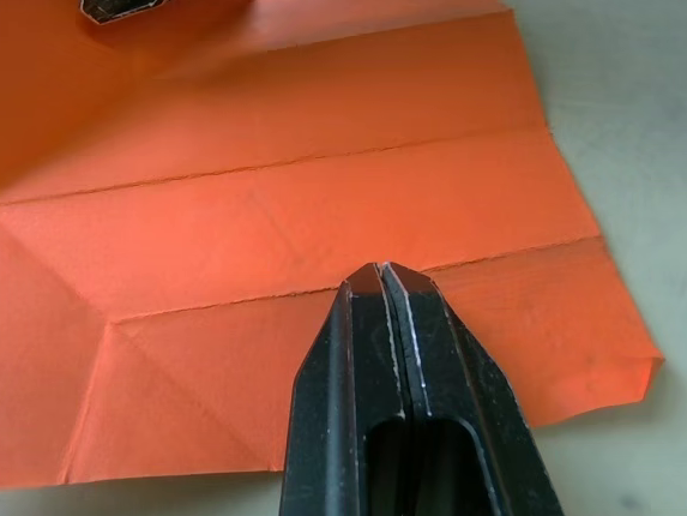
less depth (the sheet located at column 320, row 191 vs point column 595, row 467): Point column 595, row 467.
